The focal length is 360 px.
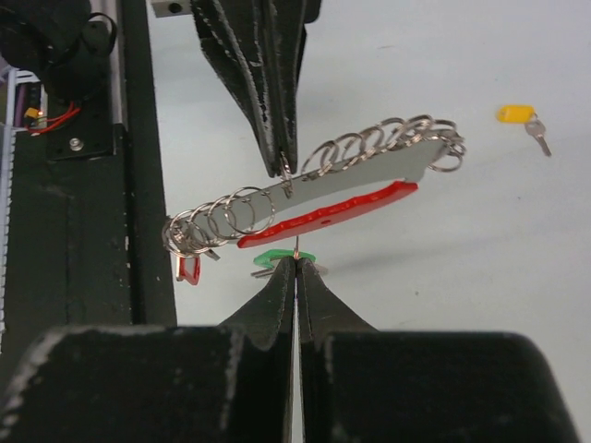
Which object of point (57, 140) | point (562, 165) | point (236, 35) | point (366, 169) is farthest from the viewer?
point (562, 165)

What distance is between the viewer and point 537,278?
15.68 inches

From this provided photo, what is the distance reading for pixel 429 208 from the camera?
0.42 meters

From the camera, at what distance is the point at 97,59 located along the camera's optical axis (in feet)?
1.39

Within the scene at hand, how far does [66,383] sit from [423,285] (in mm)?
390

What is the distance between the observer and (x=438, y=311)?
0.38 metres

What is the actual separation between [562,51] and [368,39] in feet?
0.93

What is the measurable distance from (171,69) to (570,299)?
54.3 cm

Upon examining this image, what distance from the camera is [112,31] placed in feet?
1.47

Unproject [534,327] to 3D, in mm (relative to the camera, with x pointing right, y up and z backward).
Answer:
(249, -110, -379)

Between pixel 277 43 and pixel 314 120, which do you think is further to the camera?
pixel 314 120

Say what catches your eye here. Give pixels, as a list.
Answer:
- red tag (188, 268)

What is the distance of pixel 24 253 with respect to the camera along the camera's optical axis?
0.36 metres

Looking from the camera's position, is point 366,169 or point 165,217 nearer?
point 366,169

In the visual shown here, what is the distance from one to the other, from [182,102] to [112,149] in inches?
3.96

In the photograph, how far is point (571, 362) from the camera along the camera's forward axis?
36.9cm

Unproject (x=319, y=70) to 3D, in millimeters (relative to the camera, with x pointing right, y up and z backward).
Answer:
(27, 202, -473)

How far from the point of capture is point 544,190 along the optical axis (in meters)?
0.44
